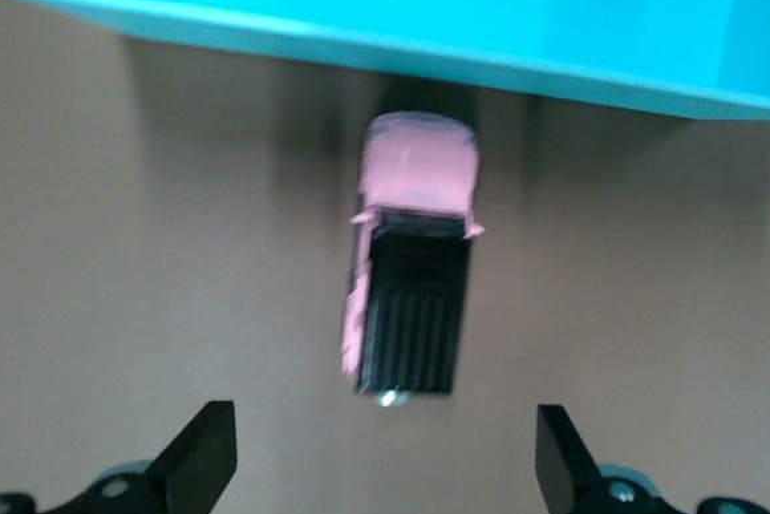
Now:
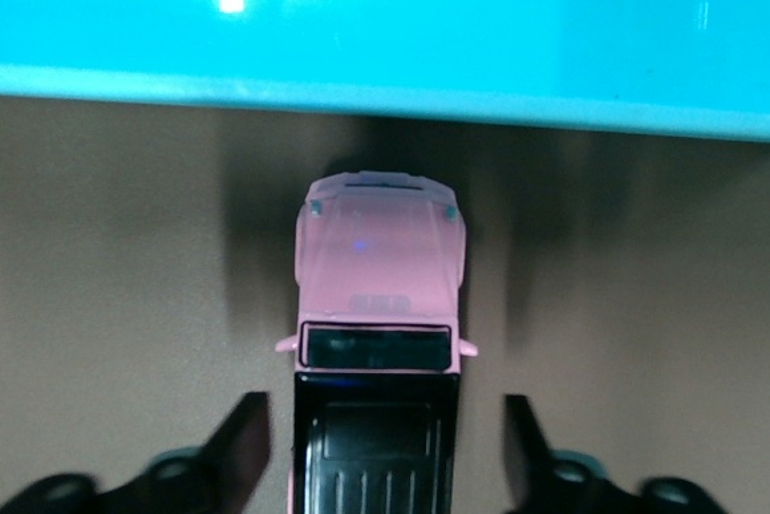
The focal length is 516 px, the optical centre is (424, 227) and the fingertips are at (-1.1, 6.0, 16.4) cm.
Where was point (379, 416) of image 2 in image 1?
[422, 260]
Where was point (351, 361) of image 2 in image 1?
[404, 233]
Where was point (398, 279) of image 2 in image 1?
[434, 182]
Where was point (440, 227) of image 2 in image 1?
[462, 151]
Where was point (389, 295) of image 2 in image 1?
[428, 192]
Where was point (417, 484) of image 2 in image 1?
[445, 302]
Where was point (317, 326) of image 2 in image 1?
[383, 208]
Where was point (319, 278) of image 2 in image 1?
[385, 177]
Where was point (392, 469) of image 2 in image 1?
[430, 291]
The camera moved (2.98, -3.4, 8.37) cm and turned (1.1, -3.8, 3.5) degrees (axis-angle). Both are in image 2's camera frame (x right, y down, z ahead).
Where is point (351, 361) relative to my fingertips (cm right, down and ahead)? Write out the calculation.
Match in image 1: (404, 233)
Lens distortion: small
Without the rotation = (404, 233) rotated by (-1.1, 3.8, -3.5) degrees = (439, 243)
Shift in y = 243 − 361 = -118 px
Pixels from centre = 243 − 227 = 16 px
Depth = (focal length × move down − pixels from centre × move ahead) / shift = (516 × (-3.4) − 16 × 8.37) / (-118) = (-1754.4 − 133.92) / (-118) = -1888.32 / (-118) = 16.0 cm
Right of the camera = (x − centre x) × depth / focal length = (351 − 424) × 16.0 / 516 = -2.3 cm
Down from the camera = (y − centre y) × depth / focal length = (361 − 227) × 16.0 / 516 = 4.2 cm
From the fingertips = (right, down, depth) − fingertips = (-2.3, 4.2, 16.0) − (-1.1, 6.0, 16.4) = (-1.2, -1.8, -0.4) cm
Between the fingers? no
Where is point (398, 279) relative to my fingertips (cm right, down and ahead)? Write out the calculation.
Match in image 1: (434, 182)
Lens distortion: small
Without the rotation = (434, 182) rotated by (-1.1, 3.8, -3.5) degrees = (466, 190)
Shift in y = 190 − 279 = -89 px
Pixels from centre = 190 − 227 = -37 px
Depth = (focal length × move down − pixels from centre × move ahead) / shift = (516 × (-3.4) − (-37) × 8.37) / (-89) = (-1754.4 − (-309.69)) / (-89) = -1444.71 / (-89) = 16.2 cm
Right of the camera = (x − centre x) × depth / focal length = (398 − 424) × 16.2 / 516 = -0.8 cm
Down from the camera = (y − centre y) × depth / focal length = (279 − 227) × 16.2 / 516 = 1.6 cm
From the fingertips = (right, down, depth) − fingertips = (-0.8, 1.6, 16.2) − (-1.1, 6.0, 16.4) = (0.3, -4.4, -0.2) cm
Between the fingers? no
